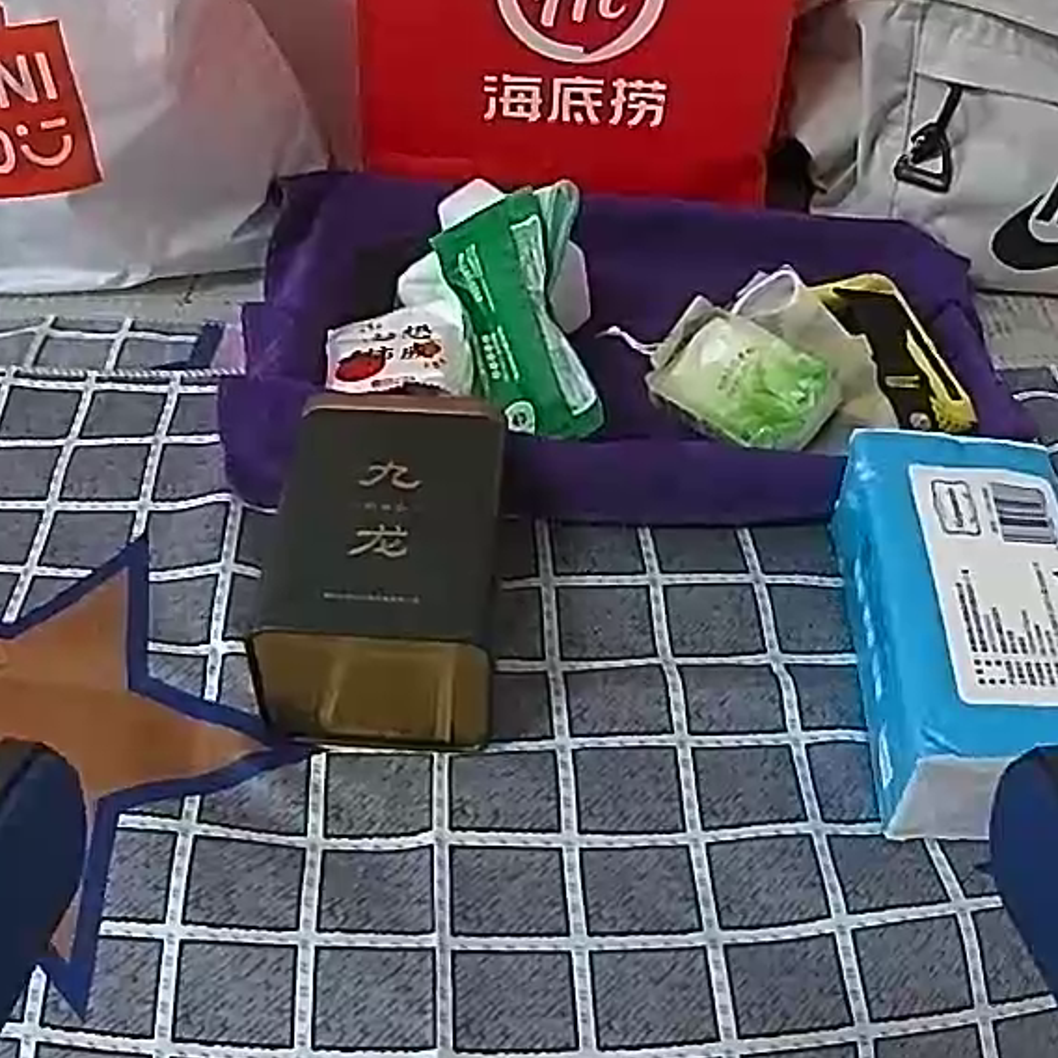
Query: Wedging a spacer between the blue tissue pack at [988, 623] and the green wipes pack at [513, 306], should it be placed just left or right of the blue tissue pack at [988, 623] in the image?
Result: left
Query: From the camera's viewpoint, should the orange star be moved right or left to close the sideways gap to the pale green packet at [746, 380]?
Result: right
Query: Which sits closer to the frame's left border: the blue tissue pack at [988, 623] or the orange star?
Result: the orange star
